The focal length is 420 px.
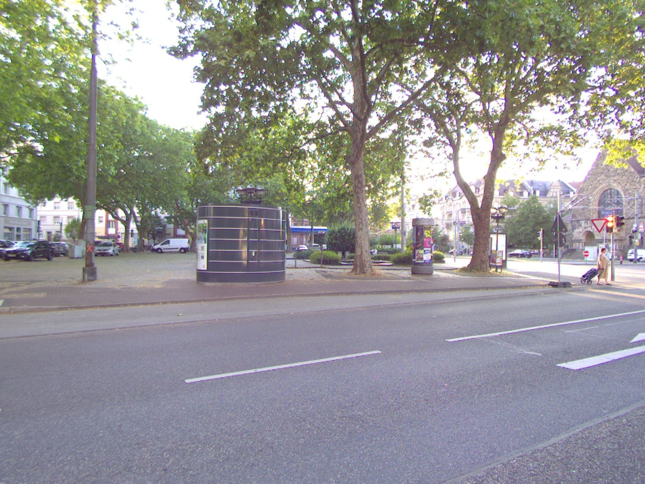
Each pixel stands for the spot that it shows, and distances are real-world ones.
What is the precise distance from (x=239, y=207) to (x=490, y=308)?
8.51 metres

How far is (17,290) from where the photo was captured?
1143 cm

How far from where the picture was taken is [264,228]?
1493cm

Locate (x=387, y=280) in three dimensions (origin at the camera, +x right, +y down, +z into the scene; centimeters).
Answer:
(257, 147, 1666)

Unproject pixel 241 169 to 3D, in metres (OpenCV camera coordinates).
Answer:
(-4.68, -4.03, 23.76)

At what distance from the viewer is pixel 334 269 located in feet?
65.5

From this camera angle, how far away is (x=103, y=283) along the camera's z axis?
45.0ft

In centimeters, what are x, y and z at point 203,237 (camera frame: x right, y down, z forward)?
(-417, -16, 1434)

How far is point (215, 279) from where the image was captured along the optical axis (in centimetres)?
1427

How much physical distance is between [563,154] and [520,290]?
47.8 ft

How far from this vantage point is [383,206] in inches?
2375

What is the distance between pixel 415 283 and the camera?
16.1 meters

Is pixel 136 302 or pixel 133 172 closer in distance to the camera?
pixel 136 302

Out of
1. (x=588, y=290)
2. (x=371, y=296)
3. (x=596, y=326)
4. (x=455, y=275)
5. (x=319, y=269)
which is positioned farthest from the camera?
(x=319, y=269)

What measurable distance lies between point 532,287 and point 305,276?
8.81 m

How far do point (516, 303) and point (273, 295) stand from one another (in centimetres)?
693

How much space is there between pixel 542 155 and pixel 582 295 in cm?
1631

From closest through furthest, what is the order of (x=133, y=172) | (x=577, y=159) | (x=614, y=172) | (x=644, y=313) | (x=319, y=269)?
(x=644, y=313), (x=319, y=269), (x=577, y=159), (x=133, y=172), (x=614, y=172)

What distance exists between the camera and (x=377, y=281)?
16221 mm

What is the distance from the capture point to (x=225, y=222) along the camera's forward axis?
14.3m

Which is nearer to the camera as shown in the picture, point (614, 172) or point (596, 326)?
point (596, 326)

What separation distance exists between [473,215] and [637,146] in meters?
8.26

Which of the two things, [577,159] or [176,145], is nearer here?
[577,159]
